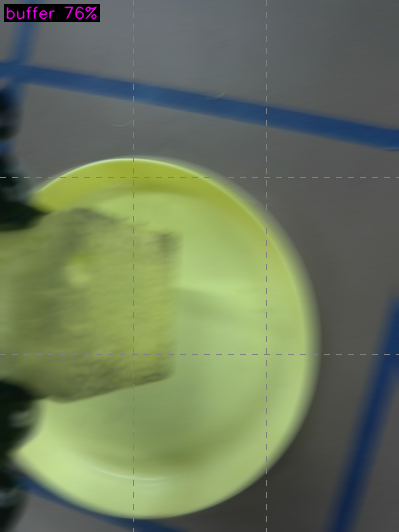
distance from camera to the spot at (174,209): 206 millimeters
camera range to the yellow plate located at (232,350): 205 millimeters
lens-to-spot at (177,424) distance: 211 millimeters
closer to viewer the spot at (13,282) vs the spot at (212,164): The spot at (13,282)
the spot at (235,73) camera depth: 202 millimeters
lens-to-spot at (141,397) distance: 214 millimeters
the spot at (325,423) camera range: 201 millimeters
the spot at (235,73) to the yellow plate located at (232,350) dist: 146 millimeters
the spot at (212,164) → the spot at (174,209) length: 32 millimeters
